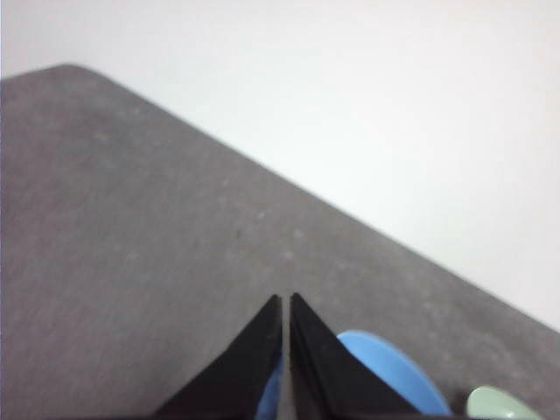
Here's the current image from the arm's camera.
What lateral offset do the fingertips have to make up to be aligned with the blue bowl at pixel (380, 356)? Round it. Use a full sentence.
Taken left-right from the claw, the blue bowl at pixel (380, 356) is located 9 cm right.

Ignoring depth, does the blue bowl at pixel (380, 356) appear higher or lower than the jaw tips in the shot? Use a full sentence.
The blue bowl at pixel (380, 356) is lower in the shot.

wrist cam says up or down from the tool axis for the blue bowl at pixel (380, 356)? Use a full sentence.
In image space, the end effector points at the blue bowl at pixel (380, 356) after moving down.

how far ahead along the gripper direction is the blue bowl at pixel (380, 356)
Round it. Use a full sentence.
Measured along the approach axis, the fingertips are short of the blue bowl at pixel (380, 356) by 20 cm.

